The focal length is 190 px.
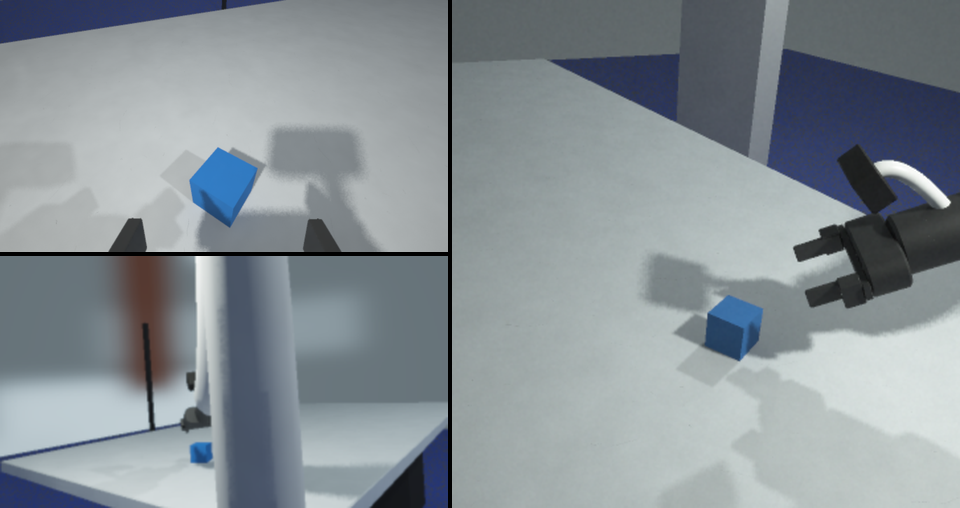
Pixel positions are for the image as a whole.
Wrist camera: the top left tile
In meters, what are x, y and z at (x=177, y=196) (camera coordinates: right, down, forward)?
(-0.044, 0.066, 0.180)

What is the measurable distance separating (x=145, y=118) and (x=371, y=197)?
26.6 centimetres

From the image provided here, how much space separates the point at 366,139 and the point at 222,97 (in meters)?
0.20

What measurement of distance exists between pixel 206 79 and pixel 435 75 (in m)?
0.44

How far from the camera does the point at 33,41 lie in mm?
413

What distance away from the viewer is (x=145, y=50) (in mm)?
402

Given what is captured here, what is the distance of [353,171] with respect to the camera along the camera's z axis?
0.681 ft

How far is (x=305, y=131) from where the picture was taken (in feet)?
0.81

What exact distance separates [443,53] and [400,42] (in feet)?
0.28

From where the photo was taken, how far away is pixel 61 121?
0.24 meters

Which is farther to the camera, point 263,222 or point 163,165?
point 163,165

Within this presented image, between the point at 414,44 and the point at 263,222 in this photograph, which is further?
the point at 414,44

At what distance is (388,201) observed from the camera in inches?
7.25

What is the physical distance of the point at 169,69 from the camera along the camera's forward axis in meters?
0.35

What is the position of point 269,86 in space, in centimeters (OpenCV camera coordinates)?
(7.5, -6.5, 32.0)

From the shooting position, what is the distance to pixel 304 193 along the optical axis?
0.614ft

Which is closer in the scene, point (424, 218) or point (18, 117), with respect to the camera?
point (424, 218)

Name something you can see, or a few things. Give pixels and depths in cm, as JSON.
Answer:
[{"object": "block", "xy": [223, 185], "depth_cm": 14.7}]
